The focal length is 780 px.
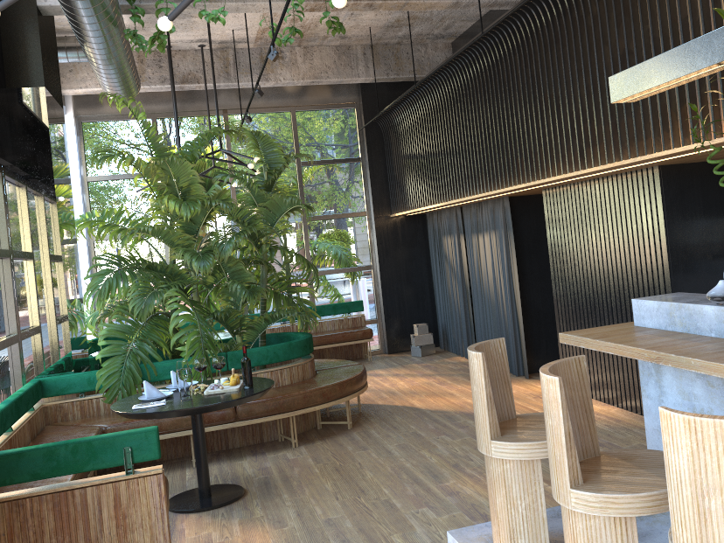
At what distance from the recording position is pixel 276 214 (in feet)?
25.3

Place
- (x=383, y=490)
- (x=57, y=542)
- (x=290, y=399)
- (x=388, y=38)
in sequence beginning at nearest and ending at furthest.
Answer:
(x=57, y=542) → (x=383, y=490) → (x=290, y=399) → (x=388, y=38)

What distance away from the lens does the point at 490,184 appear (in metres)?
7.71

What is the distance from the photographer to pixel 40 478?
4.02 meters

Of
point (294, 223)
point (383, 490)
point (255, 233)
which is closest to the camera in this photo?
point (383, 490)

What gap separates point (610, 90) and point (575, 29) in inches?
67.6

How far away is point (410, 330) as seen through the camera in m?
11.7

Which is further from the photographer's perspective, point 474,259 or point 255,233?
point 474,259

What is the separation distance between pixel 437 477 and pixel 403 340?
621cm

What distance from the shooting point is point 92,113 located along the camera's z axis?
10.8 metres

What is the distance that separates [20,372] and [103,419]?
0.80 meters

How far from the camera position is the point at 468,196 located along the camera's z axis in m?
8.40

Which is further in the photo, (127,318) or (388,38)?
(388,38)

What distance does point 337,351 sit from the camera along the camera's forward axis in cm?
1148

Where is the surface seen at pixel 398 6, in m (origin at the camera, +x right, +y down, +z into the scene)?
(0.35, -2.62, 7.57)

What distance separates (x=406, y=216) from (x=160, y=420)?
6.01m

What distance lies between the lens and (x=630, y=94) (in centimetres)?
404

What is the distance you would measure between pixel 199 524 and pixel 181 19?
6.01 meters

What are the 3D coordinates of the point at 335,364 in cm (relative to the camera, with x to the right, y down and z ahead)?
(-26, 95, 807)

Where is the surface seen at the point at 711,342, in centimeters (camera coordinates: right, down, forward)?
(160, 33, 346)

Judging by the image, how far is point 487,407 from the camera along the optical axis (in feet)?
11.6

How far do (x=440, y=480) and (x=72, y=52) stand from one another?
21.6ft

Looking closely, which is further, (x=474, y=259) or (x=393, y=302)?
(x=393, y=302)
